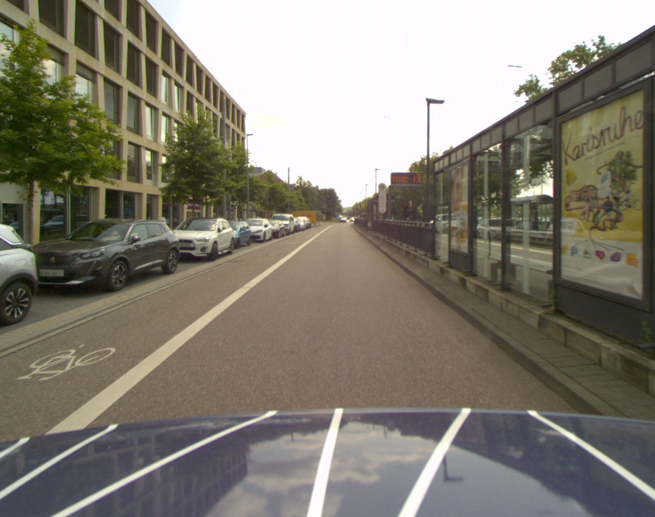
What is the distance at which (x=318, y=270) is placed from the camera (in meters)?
11.9

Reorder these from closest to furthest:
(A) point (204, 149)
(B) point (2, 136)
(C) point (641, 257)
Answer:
1. (C) point (641, 257)
2. (B) point (2, 136)
3. (A) point (204, 149)

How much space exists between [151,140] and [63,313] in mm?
28139

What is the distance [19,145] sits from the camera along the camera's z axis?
11.0m

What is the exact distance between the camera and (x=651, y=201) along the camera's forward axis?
2785mm

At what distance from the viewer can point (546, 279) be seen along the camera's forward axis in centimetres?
493

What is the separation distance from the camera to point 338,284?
30.8 feet

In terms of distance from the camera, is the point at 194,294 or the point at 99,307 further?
the point at 194,294

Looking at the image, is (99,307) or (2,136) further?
(2,136)

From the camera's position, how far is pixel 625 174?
3041 millimetres

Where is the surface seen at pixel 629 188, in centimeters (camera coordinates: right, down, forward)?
(252, -58, 300)

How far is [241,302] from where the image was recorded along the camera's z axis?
7860mm

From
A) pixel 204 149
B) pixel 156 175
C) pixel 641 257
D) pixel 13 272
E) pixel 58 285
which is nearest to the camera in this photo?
pixel 641 257

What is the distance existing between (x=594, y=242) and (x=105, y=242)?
1061cm

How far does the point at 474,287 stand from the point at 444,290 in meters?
0.93

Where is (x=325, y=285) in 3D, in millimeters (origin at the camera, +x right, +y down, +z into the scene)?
(-27, 625, 9345)

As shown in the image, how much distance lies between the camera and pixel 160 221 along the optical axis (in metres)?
32.9

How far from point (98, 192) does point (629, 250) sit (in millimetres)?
27713

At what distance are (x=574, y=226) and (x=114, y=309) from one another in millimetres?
7717

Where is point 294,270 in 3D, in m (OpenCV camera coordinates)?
(-1.03, 0.33, 12.28)

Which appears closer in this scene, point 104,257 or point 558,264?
point 558,264

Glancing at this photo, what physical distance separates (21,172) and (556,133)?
12.9 meters

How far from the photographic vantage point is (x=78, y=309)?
7496 mm
